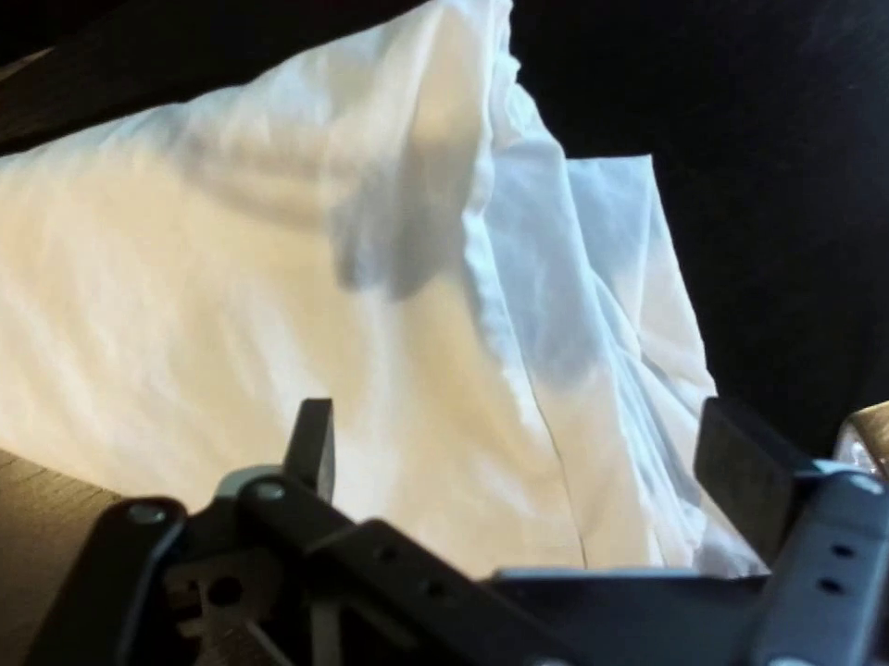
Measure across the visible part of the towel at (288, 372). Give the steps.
Actual size ≈ 28.3 cm
Opposite edges: (7, 451), (677, 263)
Apparent size = √((677 - 7)² + (451 - 263)²) = 696 px
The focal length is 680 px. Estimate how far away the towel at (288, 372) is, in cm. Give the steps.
Depth = focal length × actual size / apparent size = 680 × 28.3 / 696 = 27.6 cm
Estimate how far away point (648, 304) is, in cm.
29.8
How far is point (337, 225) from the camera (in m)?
0.241
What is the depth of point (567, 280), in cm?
27.0
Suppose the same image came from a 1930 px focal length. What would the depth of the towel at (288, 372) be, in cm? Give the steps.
Depth = focal length × actual size / apparent size = 1930 × 28.3 / 696 = 78.5 cm
